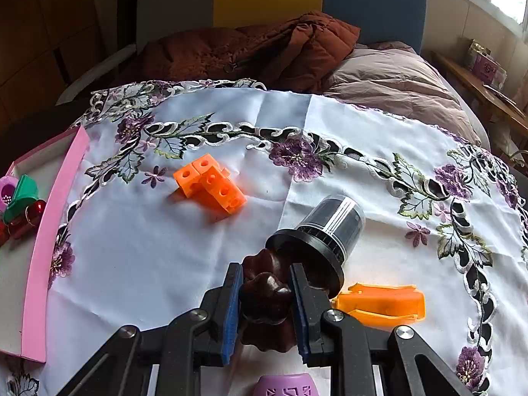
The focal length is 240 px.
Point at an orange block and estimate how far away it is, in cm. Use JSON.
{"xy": [215, 183], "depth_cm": 19.6}
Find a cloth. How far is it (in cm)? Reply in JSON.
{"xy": [290, 55], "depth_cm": 44.9}
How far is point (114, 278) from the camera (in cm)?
16.0
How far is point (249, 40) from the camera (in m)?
0.505
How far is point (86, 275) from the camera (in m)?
0.157
